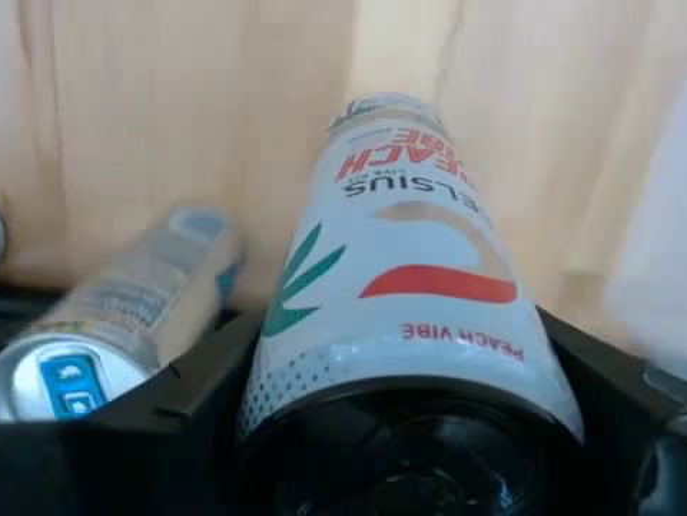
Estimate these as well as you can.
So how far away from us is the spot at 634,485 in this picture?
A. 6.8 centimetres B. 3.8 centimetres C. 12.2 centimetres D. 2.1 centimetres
A. 6.8 centimetres
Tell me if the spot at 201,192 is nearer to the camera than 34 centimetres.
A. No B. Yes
B. Yes
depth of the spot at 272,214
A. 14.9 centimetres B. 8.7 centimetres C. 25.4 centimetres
C. 25.4 centimetres
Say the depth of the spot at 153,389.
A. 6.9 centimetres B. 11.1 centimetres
A. 6.9 centimetres
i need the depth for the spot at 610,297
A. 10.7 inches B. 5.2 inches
A. 10.7 inches
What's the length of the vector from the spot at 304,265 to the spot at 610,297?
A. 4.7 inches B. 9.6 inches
B. 9.6 inches
